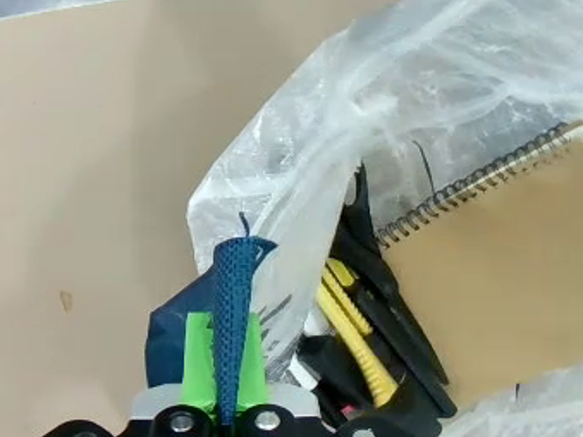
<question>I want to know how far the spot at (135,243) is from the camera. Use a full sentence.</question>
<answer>The spot at (135,243) has a depth from the camera of 15.0 in.</answer>
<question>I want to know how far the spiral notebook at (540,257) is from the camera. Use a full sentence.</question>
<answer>The spiral notebook at (540,257) has a depth from the camera of 12.1 in.</answer>
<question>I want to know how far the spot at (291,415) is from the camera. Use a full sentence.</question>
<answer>The spot at (291,415) has a depth from the camera of 4.3 in.</answer>
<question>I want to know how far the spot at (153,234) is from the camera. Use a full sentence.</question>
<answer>The spot at (153,234) has a depth from the camera of 15.1 in.</answer>
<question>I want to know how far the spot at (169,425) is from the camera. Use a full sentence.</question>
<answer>The spot at (169,425) has a depth from the camera of 4.0 in.</answer>
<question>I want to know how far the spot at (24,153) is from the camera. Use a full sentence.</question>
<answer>The spot at (24,153) has a depth from the camera of 14.2 in.</answer>
